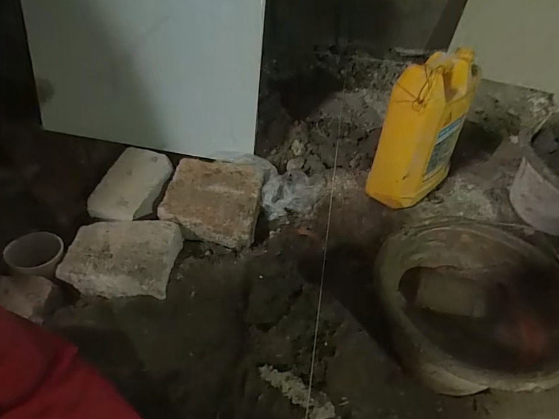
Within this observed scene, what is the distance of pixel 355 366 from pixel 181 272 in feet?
1.133

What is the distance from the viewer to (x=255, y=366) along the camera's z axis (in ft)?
1.805

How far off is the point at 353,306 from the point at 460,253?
19.5cm

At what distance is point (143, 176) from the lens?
0.836m

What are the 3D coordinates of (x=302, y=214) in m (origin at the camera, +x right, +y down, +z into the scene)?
(0.050, 0.010, 0.786)

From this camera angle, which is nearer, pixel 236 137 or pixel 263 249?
pixel 263 249

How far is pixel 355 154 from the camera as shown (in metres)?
0.928

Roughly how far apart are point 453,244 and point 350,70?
2.995 ft

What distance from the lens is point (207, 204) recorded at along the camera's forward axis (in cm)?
76.1

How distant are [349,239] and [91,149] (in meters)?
0.718

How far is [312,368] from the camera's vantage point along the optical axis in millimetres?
559

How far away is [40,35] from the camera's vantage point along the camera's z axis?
115.8 centimetres

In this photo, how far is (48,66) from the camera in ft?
4.021

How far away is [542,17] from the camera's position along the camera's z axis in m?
1.142

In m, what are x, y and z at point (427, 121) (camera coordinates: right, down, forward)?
(0.263, -0.155, 0.653)

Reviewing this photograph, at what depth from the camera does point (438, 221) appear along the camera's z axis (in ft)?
1.869

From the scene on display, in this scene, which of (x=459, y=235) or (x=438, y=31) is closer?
(x=459, y=235)

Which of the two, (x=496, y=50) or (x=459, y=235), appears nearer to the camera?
(x=459, y=235)

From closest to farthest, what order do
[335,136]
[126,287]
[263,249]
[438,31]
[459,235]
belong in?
[459,235], [126,287], [263,249], [335,136], [438,31]

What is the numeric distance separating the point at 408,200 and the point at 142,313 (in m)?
0.557

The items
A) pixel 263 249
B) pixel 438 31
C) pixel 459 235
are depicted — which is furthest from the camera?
pixel 438 31

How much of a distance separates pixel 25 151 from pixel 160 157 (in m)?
0.407

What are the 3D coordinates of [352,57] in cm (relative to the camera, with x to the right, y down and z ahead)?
(25.3, -52.8, 128.3)
